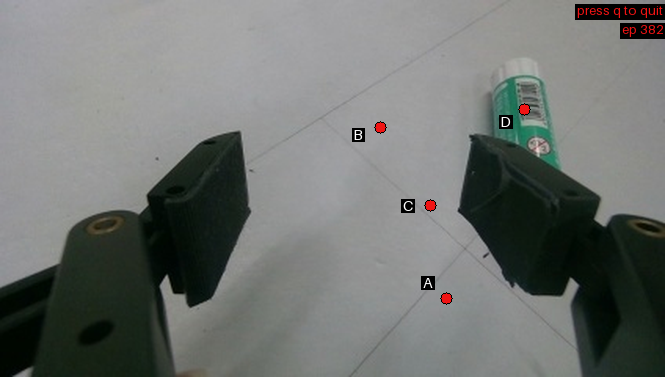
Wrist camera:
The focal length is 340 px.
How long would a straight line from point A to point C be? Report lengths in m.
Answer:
0.042 m
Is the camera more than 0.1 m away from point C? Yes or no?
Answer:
yes
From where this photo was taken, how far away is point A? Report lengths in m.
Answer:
0.133 m
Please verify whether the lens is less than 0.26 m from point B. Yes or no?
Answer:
yes
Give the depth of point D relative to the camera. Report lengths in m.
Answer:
0.161 m
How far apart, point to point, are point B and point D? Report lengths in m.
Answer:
0.068 m
